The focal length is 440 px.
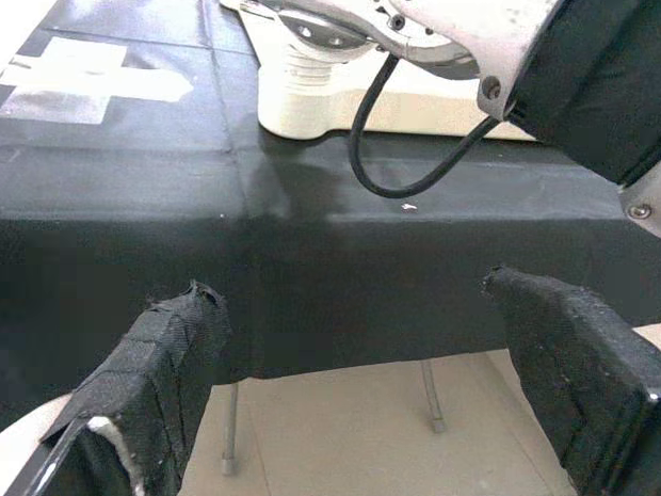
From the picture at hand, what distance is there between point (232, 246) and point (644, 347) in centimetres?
20.9

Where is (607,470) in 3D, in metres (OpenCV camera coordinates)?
(0.043, 0.034, 0.066)

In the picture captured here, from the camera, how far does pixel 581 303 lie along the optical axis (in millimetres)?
78

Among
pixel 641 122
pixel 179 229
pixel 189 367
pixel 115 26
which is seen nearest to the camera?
pixel 189 367

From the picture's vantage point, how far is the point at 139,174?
0.262 metres

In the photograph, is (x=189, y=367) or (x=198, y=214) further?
(x=198, y=214)

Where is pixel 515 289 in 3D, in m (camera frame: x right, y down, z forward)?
(0.041, 0.009, 0.095)

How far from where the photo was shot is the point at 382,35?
0.594 feet

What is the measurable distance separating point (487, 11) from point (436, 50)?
0.040 meters

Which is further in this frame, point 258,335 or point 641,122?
point 258,335

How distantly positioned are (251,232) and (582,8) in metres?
0.185

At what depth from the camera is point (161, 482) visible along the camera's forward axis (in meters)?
0.072

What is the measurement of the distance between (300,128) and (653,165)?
24.1 cm

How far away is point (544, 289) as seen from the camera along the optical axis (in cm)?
8.5

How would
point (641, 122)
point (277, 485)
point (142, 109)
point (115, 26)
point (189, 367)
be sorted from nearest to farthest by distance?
point (189, 367)
point (641, 122)
point (142, 109)
point (115, 26)
point (277, 485)

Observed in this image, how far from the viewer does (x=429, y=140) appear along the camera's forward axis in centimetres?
37.2

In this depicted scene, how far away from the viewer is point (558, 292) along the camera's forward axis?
82mm

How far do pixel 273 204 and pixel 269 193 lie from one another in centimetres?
1.2

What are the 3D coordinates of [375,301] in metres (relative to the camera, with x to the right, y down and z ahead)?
(0.031, 0.036, 0.295)

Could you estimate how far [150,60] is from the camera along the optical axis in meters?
0.373

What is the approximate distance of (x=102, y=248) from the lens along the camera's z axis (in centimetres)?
23.1

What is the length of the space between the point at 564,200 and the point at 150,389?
0.351 meters

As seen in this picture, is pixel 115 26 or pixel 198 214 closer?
pixel 198 214
